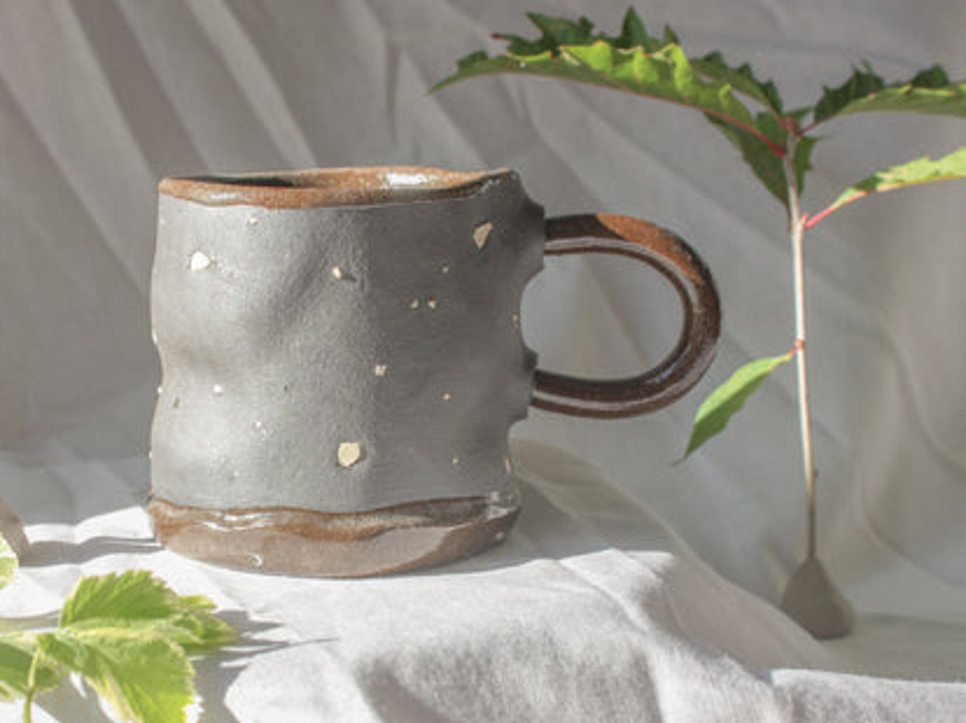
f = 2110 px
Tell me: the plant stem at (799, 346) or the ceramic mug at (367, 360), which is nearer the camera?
ceramic mug
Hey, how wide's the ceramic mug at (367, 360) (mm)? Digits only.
92
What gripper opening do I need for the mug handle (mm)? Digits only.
46
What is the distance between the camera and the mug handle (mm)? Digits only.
508
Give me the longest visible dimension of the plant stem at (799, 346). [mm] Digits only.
109
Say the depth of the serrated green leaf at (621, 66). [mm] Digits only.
513
